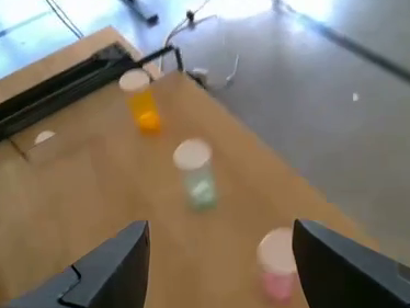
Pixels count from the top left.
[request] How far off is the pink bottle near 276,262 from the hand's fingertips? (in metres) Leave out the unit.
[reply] 0.104
